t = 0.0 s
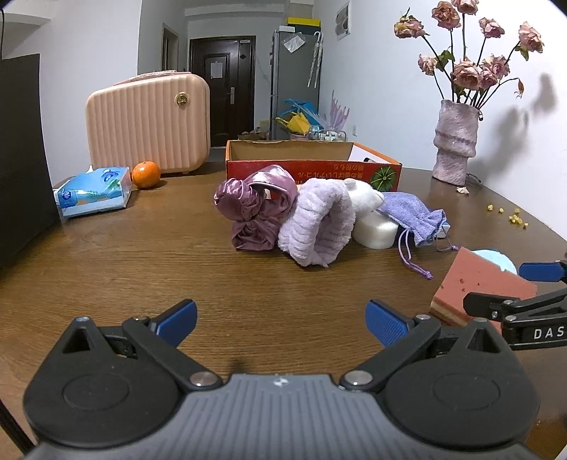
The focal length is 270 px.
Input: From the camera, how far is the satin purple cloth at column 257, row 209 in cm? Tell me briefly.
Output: Looks like 28.0 centimeters.
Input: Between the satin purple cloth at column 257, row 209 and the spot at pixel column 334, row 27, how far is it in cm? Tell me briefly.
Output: Roughly 266.8 centimeters in a straight line.
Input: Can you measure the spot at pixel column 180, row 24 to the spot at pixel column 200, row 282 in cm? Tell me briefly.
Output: It's about 457.7 centimeters.
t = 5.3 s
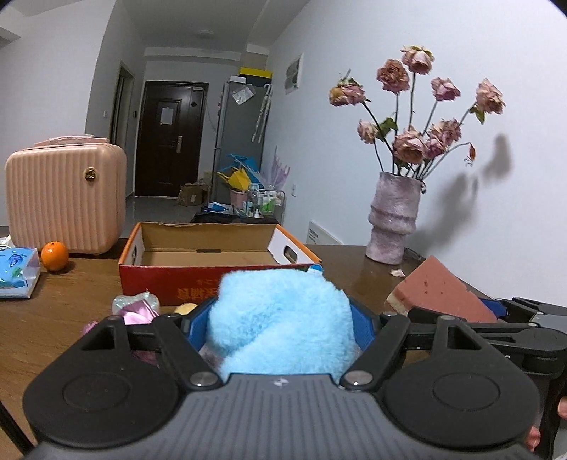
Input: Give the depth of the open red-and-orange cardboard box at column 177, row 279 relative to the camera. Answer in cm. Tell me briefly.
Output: Depth: 35.5 centimeters.
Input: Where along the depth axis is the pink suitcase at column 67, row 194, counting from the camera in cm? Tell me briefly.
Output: 39.3 centimeters, roughly.
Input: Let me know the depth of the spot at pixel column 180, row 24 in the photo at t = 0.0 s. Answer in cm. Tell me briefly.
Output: It's roughly 291.7 centimeters from the lens.
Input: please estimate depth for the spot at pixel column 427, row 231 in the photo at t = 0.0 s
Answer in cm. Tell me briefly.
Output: The depth is 27.7 centimeters.
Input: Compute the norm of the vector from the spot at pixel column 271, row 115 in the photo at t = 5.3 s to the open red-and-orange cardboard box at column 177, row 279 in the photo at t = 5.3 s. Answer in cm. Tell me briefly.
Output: About 271.2 centimeters apart.
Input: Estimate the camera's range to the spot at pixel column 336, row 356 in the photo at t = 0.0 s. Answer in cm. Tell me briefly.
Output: Its depth is about 18.3 centimeters.
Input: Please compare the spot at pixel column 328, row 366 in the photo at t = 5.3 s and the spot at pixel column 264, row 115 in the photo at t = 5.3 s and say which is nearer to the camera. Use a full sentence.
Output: The closer one is the spot at pixel column 328, row 366 in the photo at t = 5.3 s.
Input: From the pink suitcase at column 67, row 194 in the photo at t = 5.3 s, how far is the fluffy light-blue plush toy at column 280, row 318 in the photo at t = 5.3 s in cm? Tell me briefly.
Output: Somewhere around 52.3 centimeters.
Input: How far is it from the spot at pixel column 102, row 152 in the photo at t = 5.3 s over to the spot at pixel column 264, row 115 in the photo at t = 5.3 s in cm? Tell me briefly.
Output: That's roughly 272.4 centimeters.
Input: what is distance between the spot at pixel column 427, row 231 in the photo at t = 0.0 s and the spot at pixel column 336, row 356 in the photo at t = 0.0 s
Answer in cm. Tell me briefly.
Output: The distance is about 18.6 centimeters.
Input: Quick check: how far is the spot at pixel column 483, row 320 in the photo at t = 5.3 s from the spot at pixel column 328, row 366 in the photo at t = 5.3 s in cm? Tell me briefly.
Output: It's about 18.0 centimeters.
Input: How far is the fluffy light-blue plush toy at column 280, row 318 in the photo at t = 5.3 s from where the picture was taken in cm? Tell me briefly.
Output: I'd say 11.1 centimeters.
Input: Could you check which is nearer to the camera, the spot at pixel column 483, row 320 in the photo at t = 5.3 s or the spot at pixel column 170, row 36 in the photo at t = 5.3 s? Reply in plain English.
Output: The spot at pixel column 483, row 320 in the photo at t = 5.3 s, it seems.
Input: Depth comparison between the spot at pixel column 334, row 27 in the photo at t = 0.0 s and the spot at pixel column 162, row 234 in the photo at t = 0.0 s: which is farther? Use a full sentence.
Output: The spot at pixel column 334, row 27 in the photo at t = 0.0 s is the farther one.
